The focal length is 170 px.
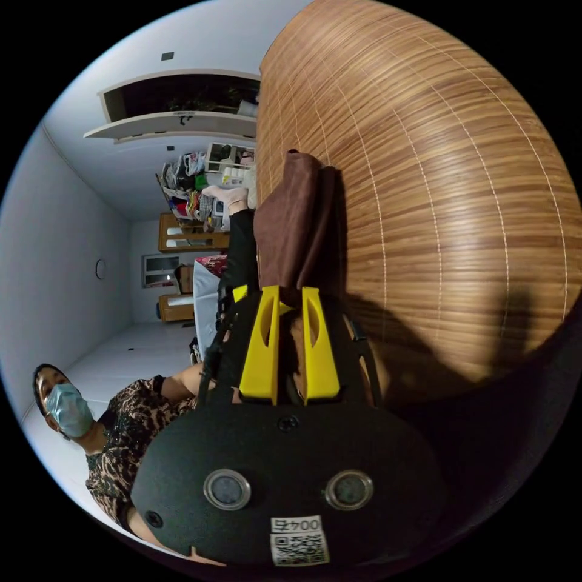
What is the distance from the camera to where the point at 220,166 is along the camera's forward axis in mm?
2080

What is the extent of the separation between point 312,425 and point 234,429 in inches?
0.99

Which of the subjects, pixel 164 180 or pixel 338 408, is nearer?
pixel 338 408

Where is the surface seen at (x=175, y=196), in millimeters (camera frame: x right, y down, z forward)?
(-1911, -1594, 2109)

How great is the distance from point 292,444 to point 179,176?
3.170 metres

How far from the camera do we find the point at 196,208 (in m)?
2.301

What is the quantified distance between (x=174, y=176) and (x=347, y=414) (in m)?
3.179

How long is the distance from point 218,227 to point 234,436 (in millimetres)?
3196

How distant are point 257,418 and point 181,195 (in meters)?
3.190

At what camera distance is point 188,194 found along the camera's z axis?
217.3cm

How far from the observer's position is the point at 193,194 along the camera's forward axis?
7.123ft

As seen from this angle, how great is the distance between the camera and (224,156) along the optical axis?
1.960m

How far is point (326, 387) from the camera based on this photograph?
62 millimetres

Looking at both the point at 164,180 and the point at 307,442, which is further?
the point at 164,180

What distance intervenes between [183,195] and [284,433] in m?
3.194

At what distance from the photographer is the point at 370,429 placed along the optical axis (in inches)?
1.63

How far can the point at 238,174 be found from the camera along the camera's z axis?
7.354 feet

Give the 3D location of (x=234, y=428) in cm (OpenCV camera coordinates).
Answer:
(-1.8, 4.3, 4.2)

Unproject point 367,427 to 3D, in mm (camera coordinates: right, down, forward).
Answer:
(25, 44, 42)

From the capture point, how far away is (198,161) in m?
1.837
